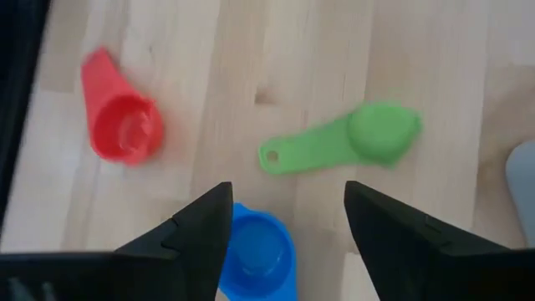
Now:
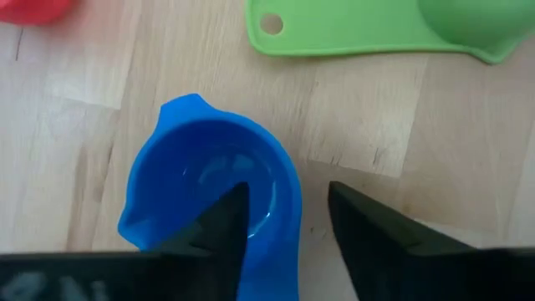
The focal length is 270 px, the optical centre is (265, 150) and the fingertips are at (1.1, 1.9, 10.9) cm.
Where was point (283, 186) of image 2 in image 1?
[286, 248]
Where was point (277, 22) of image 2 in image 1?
[276, 155]
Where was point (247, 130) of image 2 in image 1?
[266, 220]
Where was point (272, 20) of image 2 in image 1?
[273, 154]
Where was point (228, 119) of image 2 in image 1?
[256, 215]
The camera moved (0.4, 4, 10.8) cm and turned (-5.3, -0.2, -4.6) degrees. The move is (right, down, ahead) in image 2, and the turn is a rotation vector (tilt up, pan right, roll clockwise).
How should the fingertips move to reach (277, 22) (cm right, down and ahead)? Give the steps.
Same point in image 1: (276, 155)
Lens distortion: small
Without the rotation = (276, 155) rotated by (5.3, 0.2, 4.6) degrees = (278, 131)
Disparity in y = 131 - 22 = 109 px
Pixels from centre = 131 - 150 = -19 px
Depth = (focal length * move down - pixels from centre * move ahead) / disparity = (270 * 4 - (-19) * 10.8) / 109 = (1080 - (-205.2)) / 109 = 1285.2 / 109 = 11.8 cm
Right of the camera = (x - centre x) * depth / focal length = (277 - 265) * 11.8 / 270 = 0.5 cm
Down from the camera = (y - centre y) * depth / focal length = (22 - 150) * 11.8 / 270 = -5.6 cm
From the fingertips = (right, down, depth) - fingertips = (0.5, -5.6, 11.8) - (1.1, 1.9, 10.9) = (-0.6, -7.5, 0.9) cm
Between the fingers? no
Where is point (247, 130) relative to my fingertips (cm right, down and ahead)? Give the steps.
Same point in image 1: (266, 220)
Lens distortion: small
Without the rotation = (266, 220) rotated by (5.3, 0.2, 4.6) degrees = (262, 194)
Disparity in y = 194 - 130 = 64 px
Pixels from centre = 194 - 150 = 44 px
Depth = (focal length * move down - pixels from centre * move ahead) / disparity = (270 * 4 - 44 * 10.8) / 64 = (1080 - 475.2) / 64 = 604.8 / 64 = 9.4 cm
Right of the camera = (x - centre x) * depth / focal length = (247 - 265) * 9.4 / 270 = -0.6 cm
Down from the camera = (y - centre y) * depth / focal length = (130 - 150) * 9.4 / 270 = -0.7 cm
From the fingertips = (right, down, depth) - fingertips = (-0.6, -0.7, 9.4) - (1.1, 1.9, 10.9) = (-1.7, -2.6, -1.5) cm
Between the fingers? no
